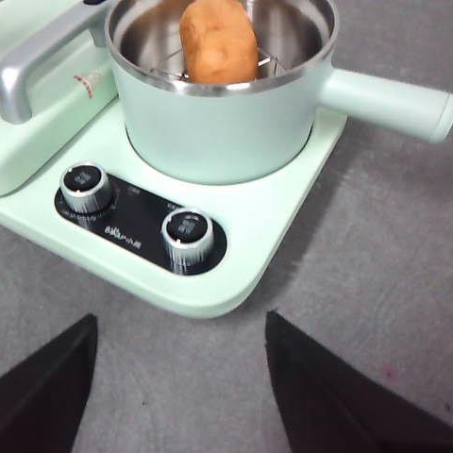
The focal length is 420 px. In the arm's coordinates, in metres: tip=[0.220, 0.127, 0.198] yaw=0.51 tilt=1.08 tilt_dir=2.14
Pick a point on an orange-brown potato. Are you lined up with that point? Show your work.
Orange-brown potato: pixel (219, 39)
Spot straight below the gripper: below the picture
Offset right in the picture ≈ 0.023 m
Offset up in the picture ≈ 0.223 m
Picture right, in the arm's axes = (cos(yaw), sin(yaw)) = (cos(0.51), sin(0.51)) = (0.873, 0.488)
Picture up, in the arm's axes = (-sin(yaw), cos(yaw)) = (-0.488, 0.873)
Move = offset right × picture right + offset up × picture up = 0.023 × (0.873, 0.488) + 0.223 × (-0.488, 0.873) = (-0.089, 0.206) m
Target = tip + move = (0.220, 0.127) + (-0.089, 0.206) = (0.131, 0.333) m
Distance to move = √((-0.089)² + 0.206²) = 0.224 m
Lined up (within 0.02 m)? 0.224 ≥ 0.02, so no
